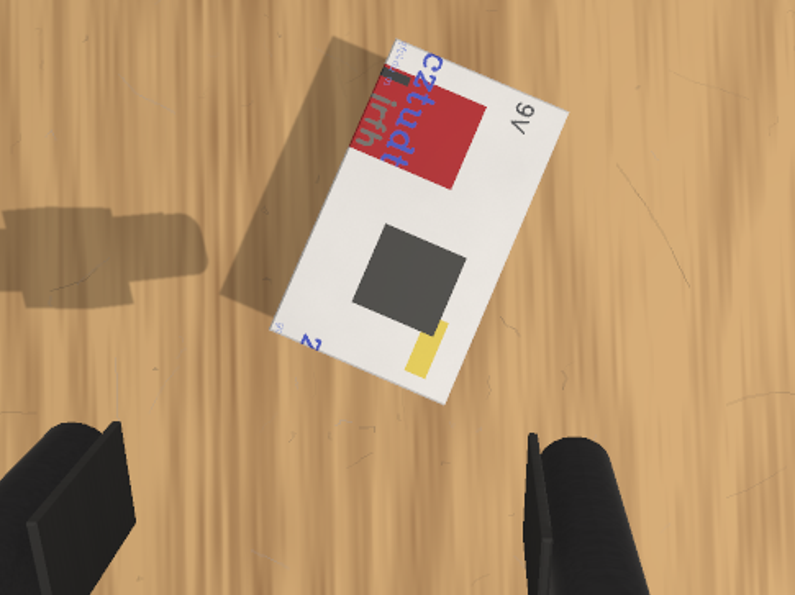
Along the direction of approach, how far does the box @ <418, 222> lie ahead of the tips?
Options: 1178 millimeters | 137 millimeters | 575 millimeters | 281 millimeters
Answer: 137 millimeters
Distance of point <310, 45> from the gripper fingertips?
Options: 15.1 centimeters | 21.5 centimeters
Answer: 21.5 centimeters
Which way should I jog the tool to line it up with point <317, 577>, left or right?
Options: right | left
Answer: left
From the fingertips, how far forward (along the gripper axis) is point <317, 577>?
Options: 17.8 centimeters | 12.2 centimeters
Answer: 12.2 centimeters
